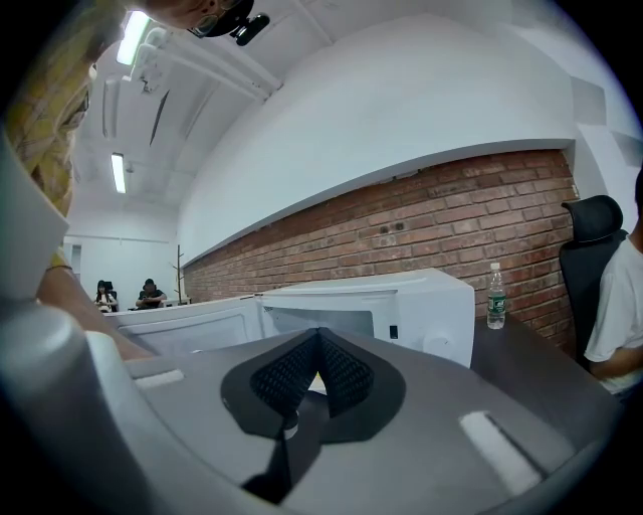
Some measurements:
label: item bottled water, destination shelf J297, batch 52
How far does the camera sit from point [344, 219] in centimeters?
76.7 centimeters.
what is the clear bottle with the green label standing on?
a dark table
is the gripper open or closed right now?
it looks partly open
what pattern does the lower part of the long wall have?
it has a pattern of reddish-brown bricks with pale lines between them.
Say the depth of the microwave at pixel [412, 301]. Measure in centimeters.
16.9 centimeters.
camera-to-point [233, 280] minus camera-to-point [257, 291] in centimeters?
23.7 centimeters.
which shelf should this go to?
shelf J297
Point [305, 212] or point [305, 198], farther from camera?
Point [305, 212].
